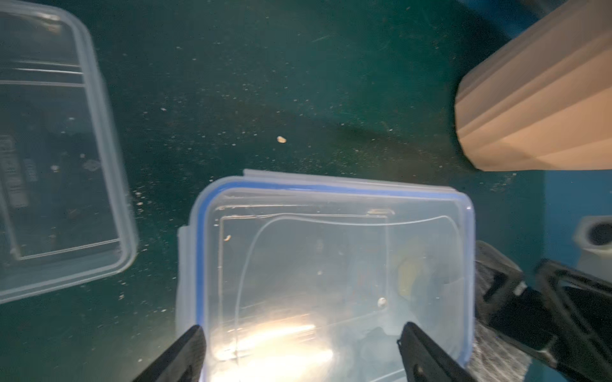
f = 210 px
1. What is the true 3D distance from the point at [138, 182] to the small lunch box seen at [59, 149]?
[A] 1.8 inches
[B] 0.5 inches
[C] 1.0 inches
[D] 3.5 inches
A
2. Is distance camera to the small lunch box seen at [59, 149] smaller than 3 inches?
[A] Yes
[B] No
B
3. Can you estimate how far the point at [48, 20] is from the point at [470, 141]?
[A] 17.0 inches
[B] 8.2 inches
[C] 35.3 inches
A
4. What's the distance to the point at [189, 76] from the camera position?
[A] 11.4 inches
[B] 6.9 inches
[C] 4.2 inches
B
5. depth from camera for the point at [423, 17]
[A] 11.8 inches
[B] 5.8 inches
A
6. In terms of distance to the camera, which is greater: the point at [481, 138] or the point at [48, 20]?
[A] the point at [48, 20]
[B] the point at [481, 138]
B
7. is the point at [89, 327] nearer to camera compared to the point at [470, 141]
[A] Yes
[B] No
A
